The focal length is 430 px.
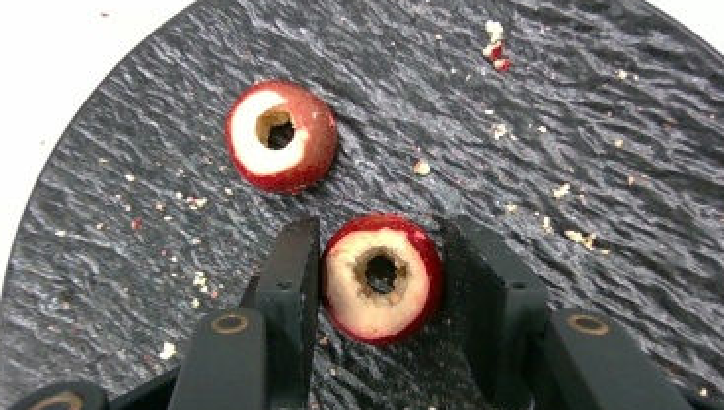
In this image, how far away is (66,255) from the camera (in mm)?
123

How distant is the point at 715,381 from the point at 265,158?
4.54 inches

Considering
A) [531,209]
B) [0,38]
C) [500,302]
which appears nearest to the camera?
[500,302]

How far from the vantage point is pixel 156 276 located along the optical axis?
0.12 meters

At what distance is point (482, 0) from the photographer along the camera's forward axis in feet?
0.37

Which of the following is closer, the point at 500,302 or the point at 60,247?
the point at 500,302

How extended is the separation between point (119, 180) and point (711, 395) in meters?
0.16

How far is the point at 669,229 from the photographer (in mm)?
103

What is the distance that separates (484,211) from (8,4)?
0.636 ft

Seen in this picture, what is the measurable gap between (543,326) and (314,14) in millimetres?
99

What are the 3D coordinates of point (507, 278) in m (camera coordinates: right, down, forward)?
(0.023, 0.012, 0.070)

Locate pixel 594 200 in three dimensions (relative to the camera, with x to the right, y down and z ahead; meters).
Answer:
(0.058, -0.001, 0.108)

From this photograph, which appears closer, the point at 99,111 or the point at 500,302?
the point at 500,302

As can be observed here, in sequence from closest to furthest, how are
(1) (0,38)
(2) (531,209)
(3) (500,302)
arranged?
(3) (500,302) → (2) (531,209) → (1) (0,38)

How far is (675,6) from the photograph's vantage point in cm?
12.4

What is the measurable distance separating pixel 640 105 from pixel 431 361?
0.269ft

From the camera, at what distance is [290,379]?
0.07 m

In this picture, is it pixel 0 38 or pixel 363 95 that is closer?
pixel 363 95

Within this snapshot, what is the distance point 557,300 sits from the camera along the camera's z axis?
4.29 inches

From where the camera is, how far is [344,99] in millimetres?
122

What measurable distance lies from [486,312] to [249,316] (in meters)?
0.04

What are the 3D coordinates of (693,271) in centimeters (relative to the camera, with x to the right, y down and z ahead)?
(7.6, 1.5, 10.1)

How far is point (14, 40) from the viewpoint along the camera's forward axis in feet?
0.52
